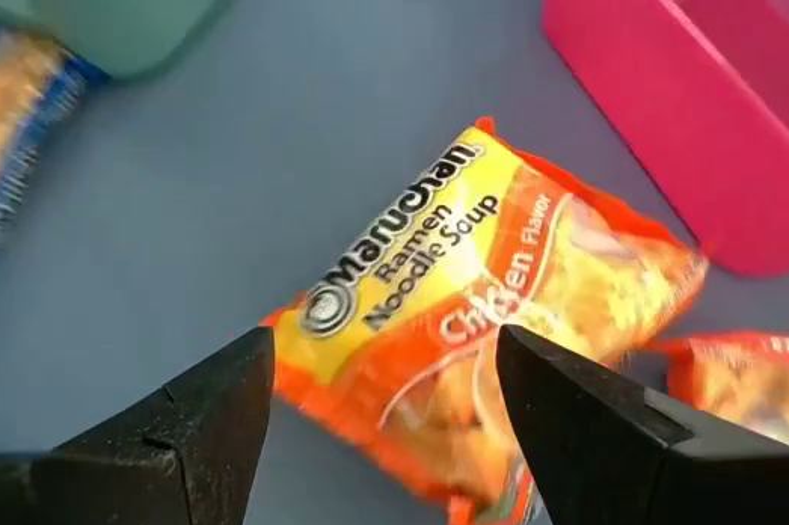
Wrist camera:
In the image from the wrist camera, what shift lines the gripper up on the pink tray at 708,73 in centimeters? Answer: I'd say 11 centimetres to the right and 6 centimetres up.
how far till the fingertips are even with the orange noodle packet at 752,376
Give it in centimeters. Answer: Still 4 centimetres.
Is the orange noodle packet at 752,376 to the gripper's left or to its right? Answer: The orange noodle packet at 752,376? right.
Robot, how far up or down in your own frame do you need to shift to line up with the orange noodle packet at 752,376 in centimeters? Answer: Go 3 centimetres down.
What depth does the camera see the pink tray at in centimeters? Answer: 16 centimetres.
